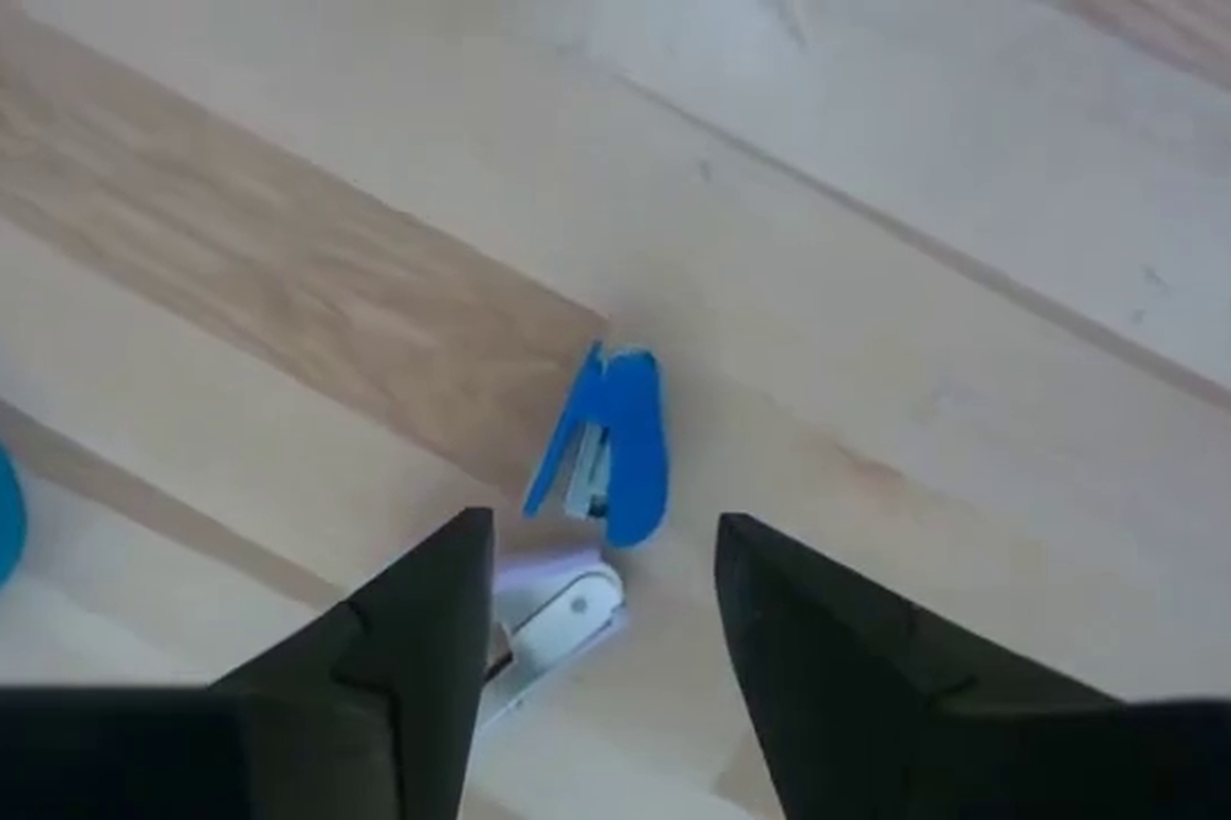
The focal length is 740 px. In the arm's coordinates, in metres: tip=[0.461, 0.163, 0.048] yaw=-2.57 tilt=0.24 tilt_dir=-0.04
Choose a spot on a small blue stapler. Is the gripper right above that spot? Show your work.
Small blue stapler: at (621, 438)
Where the gripper would land: (629, 459)
Gap right in the picture ≈ -0.002 m
Gap up in the picture ≈ 0.004 m
Picture right, in the arm's axes = (cos(yaw), sin(yaw)) = (cos(-2.57), sin(-2.57)) = (-0.841, -0.541)
Picture up, in the arm's axes = (-sin(yaw), cos(yaw)) = (0.541, -0.841)
Move = gap right × picture right + gap up × picture up = -0.002 × (-0.841, -0.541) + 0.004 × (0.541, -0.841) = (0.004, -0.002) m
Goal = tip + move = (0.461, 0.163) + (0.004, -0.002) = (0.465, 0.161) m
Length of the move = √(0.004² + (-0.002)²) = 0.004 m
Lined up (within 0.02 m)? 0.004 < 0.02, so yes
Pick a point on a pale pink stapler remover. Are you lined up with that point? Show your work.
Pale pink stapler remover: at (559, 625)
Where the gripper would land: (629, 459)
Gap right in the picture ≈ -0.015 m
Gap up in the picture ≈ -0.040 m
Picture right, in the arm's axes = (cos(yaw), sin(yaw)) = (cos(-2.57), sin(-2.57)) = (-0.841, -0.541)
Picture up, in the arm's axes = (-sin(yaw), cos(yaw)) = (0.541, -0.841)
Move = gap right × picture right + gap up × picture up = -0.015 × (-0.841, -0.541) + (-0.040) × (0.541, -0.841) = (-0.009, 0.042) m
Goal = tip + move = (0.461, 0.163) + (-0.009, 0.042) = (0.452, 0.205) m
Length of the move = √((-0.009)² + 0.042²) = 0.043 m
Lined up (within 0.02 m)? 0.043 ≥ 0.02, so no
